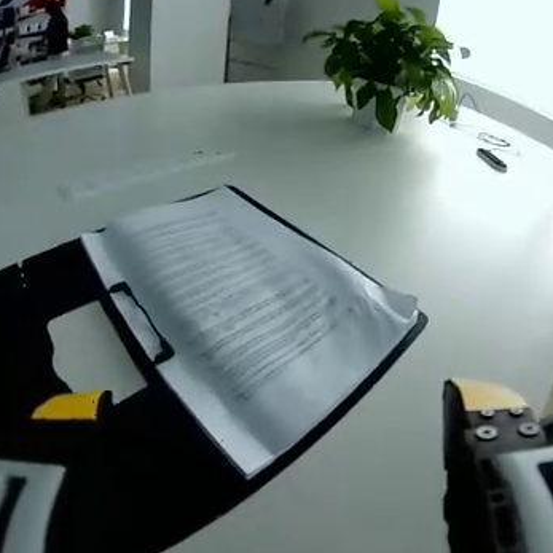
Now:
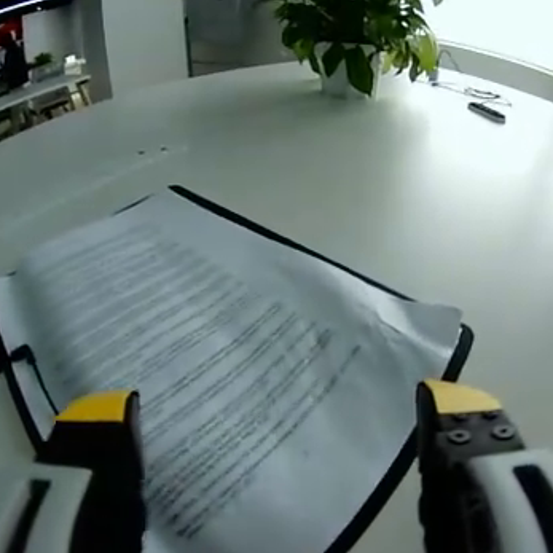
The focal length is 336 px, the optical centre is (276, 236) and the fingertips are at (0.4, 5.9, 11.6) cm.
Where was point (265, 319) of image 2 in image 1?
[297, 285]
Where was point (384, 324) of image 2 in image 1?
[370, 298]
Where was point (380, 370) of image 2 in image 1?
[364, 323]
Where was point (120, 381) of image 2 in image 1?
[205, 308]
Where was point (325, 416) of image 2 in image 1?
[328, 343]
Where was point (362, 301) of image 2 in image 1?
[357, 284]
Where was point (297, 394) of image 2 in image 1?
[313, 329]
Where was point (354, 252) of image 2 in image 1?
[361, 255]
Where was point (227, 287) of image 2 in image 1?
[273, 263]
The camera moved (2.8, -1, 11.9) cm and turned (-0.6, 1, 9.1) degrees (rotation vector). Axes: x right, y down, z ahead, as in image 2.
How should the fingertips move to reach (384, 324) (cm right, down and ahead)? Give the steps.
In image 1: (370, 298)
Lens distortion: small
With the camera's turn undone = (370, 298) rotated by (0.6, -1, -9.1) degrees = (372, 279)
Disparity in y = 279 - 324 = -45 px
Pixels from centre = 279 - 236 = 43 px
Depth = (focal length * move down - pixels from centre * move ahead) / disparity = (336 * (-1) - 43 * 11.9) / (-45) = (-336 - 511.7) / (-45) = -847.7 / (-45) = 18.8 cm
Right of the camera ~ 6.4 cm
Down from the camera ~ 5.2 cm
Offset = (right, down, depth) - fingertips = (6.4, 5.2, 18.8) - (0.4, 5.9, 11.6) = (6.0, -0.7, 7.2) cm
Between the fingers? no
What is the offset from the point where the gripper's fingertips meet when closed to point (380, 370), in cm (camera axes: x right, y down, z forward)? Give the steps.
In image 1: (364, 323)
Lens distortion: too large to triangulate
Depth by eye ~ 16.0 cm
Right of the camera ~ 5.4 cm
Down from the camera ~ 7.0 cm
Offset = (right, down, depth) - fingertips = (5.4, 7.0, 16.0) - (0.4, 5.9, 11.6) = (5.0, 1.1, 4.4) cm
Between the fingers? no
